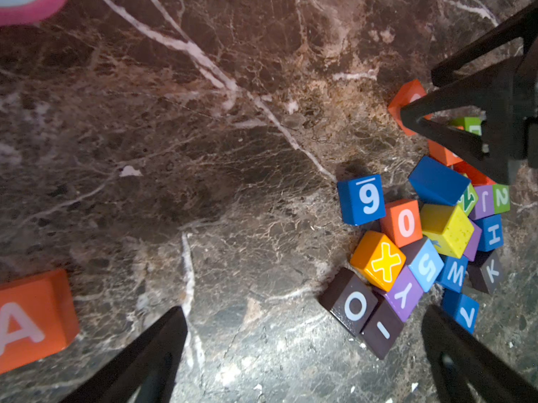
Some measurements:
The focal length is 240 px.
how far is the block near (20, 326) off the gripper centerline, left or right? That's 11.5 centimeters left.
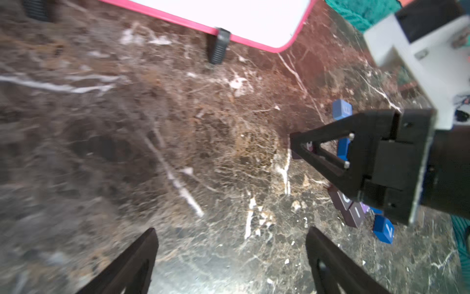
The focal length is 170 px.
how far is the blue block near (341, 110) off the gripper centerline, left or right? That's 18.3 centimeters right.
